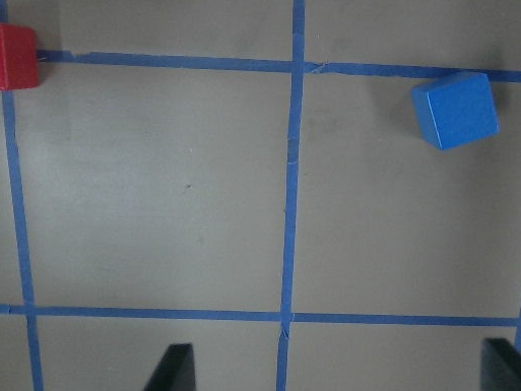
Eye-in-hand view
**Lateral shift needed to align the end effector with the red block near x=5, y=60? No need to be exact. Tell me briefly.**
Should be 23 cm left.

**from the fingertips, is the blue block near x=454, y=106 under 60 cm away**
yes

**Teleop check — nudging the hand 46 cm forward, would it still be short of the red block near x=5, y=60?**
no

